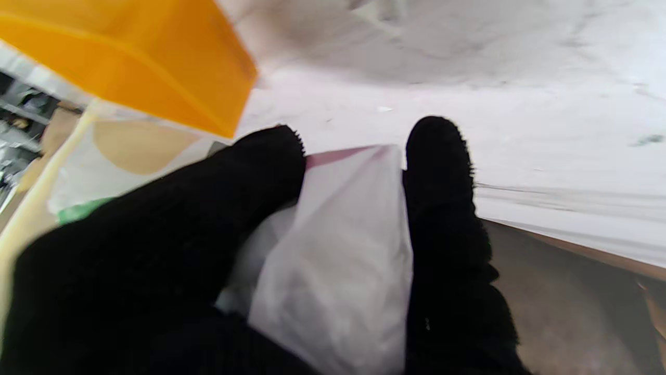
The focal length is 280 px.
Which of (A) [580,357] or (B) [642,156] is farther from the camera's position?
(A) [580,357]

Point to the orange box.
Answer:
(135, 63)

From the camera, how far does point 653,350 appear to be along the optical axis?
333 millimetres

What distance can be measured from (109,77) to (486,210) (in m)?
0.451

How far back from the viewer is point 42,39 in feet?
0.709

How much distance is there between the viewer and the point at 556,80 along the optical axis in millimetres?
137

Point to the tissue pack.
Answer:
[338, 260]

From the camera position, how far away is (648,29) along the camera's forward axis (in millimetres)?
100

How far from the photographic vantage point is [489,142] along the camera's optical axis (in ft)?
0.703

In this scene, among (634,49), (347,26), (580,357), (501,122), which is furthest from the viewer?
(580,357)

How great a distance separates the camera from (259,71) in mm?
235

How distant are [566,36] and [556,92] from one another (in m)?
0.037

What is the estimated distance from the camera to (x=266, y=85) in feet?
0.833

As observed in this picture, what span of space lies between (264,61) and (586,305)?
0.480m

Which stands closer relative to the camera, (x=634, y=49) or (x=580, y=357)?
(x=634, y=49)

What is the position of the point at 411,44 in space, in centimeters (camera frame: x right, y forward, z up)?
(4.3, 14.8, 7.7)

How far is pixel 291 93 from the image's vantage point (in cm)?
25.3

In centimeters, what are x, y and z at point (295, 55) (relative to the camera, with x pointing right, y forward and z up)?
(-2.4, 19.4, 9.4)

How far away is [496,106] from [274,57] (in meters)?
0.153
